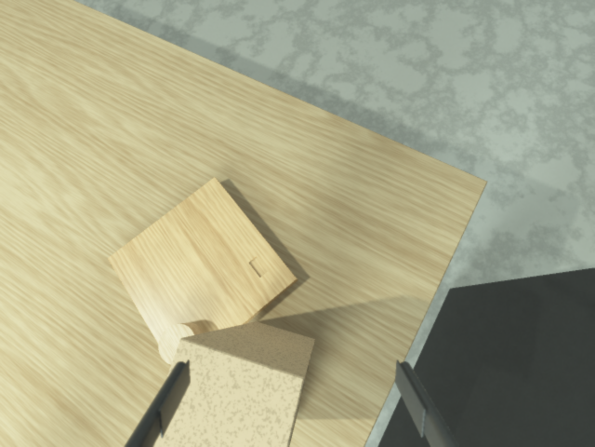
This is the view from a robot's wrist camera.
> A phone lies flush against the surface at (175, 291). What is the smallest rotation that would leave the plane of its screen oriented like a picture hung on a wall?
approx. 90°
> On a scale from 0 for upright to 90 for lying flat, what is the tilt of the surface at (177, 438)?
approx. 90°
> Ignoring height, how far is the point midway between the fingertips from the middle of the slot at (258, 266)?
approx. 10 centimeters
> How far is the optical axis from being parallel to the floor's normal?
approx. 17°
